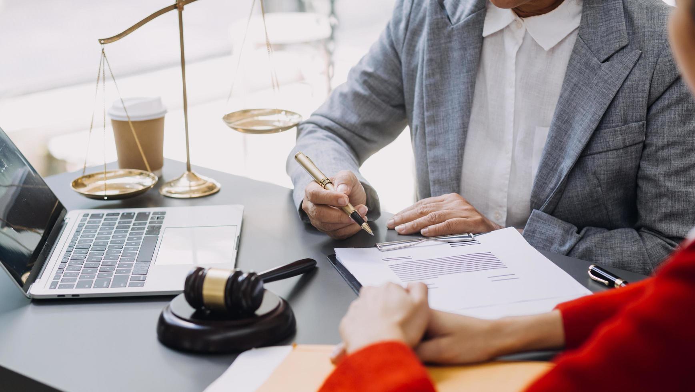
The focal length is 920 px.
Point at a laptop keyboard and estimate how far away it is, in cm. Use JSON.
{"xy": [109, 250], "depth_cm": 104.7}
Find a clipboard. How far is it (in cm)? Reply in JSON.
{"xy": [350, 276], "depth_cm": 100.6}
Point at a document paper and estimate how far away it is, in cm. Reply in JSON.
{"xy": [470, 275], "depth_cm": 99.1}
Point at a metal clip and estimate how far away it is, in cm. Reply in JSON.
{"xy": [424, 239], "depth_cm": 110.0}
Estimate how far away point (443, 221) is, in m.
1.144
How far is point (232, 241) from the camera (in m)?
1.088
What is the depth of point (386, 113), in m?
1.426
